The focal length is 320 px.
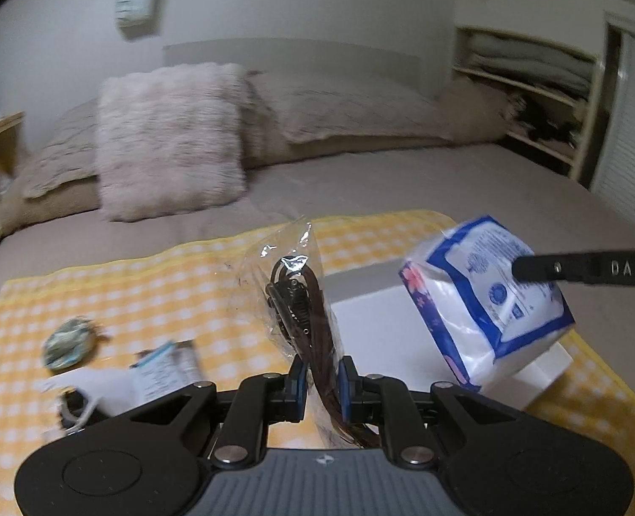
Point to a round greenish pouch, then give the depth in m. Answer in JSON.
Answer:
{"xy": [69, 348], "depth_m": 0.298}

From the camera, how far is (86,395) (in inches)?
8.55

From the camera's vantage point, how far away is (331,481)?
0.05 metres

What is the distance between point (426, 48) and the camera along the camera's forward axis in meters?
1.27

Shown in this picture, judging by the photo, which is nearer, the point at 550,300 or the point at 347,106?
the point at 550,300

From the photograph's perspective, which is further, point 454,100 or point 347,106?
point 454,100

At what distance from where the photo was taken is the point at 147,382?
294 millimetres

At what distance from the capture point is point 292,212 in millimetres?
651

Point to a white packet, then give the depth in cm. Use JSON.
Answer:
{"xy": [156, 378], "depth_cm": 29.7}

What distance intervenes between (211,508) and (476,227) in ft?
0.72

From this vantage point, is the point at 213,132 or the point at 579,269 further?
the point at 213,132

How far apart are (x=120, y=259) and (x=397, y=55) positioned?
4.629 ft

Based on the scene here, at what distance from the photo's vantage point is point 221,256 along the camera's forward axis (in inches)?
20.51

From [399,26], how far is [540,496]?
1.62 meters

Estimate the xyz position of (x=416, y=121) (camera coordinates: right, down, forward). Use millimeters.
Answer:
(354, -505, 1036)

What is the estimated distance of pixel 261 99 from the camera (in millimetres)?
922

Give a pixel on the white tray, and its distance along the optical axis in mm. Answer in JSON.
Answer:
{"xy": [410, 319], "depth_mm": 413}

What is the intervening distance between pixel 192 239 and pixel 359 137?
0.65 meters

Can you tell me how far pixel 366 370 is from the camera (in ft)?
1.12

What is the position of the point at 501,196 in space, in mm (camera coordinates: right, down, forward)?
(545, -197, 816)
